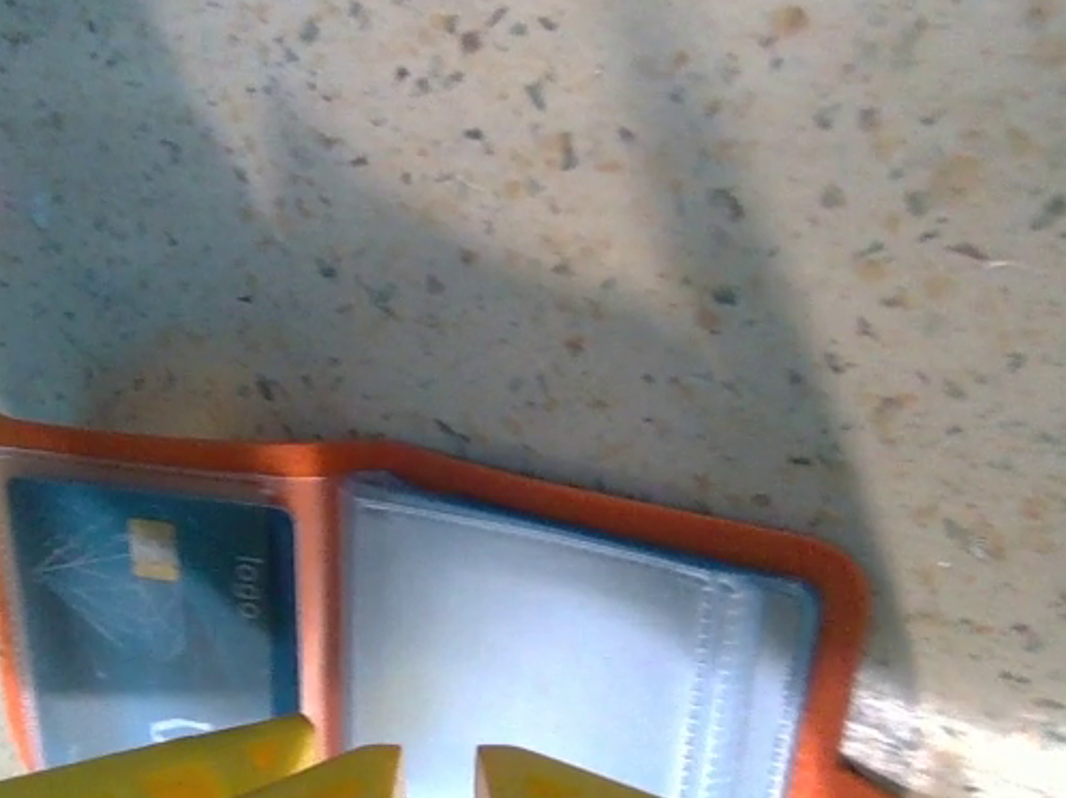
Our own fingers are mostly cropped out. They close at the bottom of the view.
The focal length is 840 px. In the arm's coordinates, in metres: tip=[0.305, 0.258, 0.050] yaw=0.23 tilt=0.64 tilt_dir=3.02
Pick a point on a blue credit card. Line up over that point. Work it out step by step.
Blue credit card: at (155, 617)
Where the gripper would land: (567, 673)
Offset right in the picture ~ -0.071 m
Offset up in the picture ~ -0.003 m
Picture right, in the arm's axes = (cos(yaw), sin(yaw)) = (cos(0.23), sin(0.23)) = (0.974, 0.228)
Picture up, in the arm's axes = (-sin(yaw), cos(yaw)) = (-0.228, 0.974)
Move = offset right * picture right + offset up * picture up = -0.071 * (0.974, 0.228) + (-0.003) * (-0.228, 0.974) = (-0.068, -0.019) m
New position = tip + move = (0.305, 0.258) + (-0.068, -0.019) = (0.237, 0.239) m
Length of the move = sqrt((-0.068)**2 + (-0.019)**2) = 0.071 m
Lined up before the move (within 0.02 m)? 0.071 >= 0.02, so no
